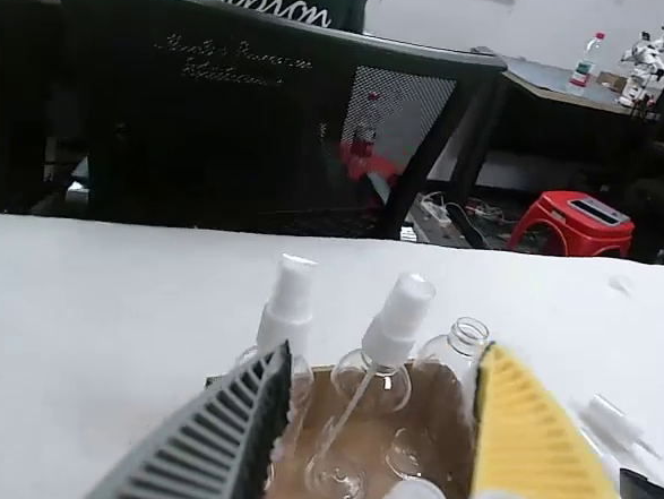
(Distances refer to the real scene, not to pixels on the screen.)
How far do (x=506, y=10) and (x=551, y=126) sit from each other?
20.67 inches

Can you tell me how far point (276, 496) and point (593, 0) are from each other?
255.6 centimetres

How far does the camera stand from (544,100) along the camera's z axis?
2143mm

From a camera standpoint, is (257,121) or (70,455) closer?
(70,455)

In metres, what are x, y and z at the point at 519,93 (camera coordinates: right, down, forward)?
(0.778, -0.647, 2.124)

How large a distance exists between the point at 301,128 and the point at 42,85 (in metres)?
1.358

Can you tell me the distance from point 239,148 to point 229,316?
0.323 m

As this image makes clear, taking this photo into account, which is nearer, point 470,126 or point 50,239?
point 50,239

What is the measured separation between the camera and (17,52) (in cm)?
155.5

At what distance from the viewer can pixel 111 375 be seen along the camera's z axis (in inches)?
12.89

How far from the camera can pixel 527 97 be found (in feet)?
6.995

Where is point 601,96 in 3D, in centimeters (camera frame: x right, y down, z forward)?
(98.0, -55.6, 186.9)

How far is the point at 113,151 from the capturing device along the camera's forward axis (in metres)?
0.639

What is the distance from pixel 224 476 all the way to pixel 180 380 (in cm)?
26.9

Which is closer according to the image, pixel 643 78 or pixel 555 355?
pixel 555 355

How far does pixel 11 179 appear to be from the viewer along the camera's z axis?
1595 millimetres

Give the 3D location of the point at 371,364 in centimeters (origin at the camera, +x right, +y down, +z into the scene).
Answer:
(1.9, 5.5, 24.3)

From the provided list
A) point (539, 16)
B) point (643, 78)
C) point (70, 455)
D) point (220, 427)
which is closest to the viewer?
point (220, 427)

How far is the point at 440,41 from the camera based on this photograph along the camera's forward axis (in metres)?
2.184

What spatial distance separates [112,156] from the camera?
64.3 cm

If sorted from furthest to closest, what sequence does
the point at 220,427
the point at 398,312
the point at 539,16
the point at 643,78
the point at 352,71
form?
the point at 539,16
the point at 643,78
the point at 352,71
the point at 398,312
the point at 220,427

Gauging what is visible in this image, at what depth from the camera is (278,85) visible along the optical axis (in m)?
0.607

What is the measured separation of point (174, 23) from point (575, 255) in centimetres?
134.9
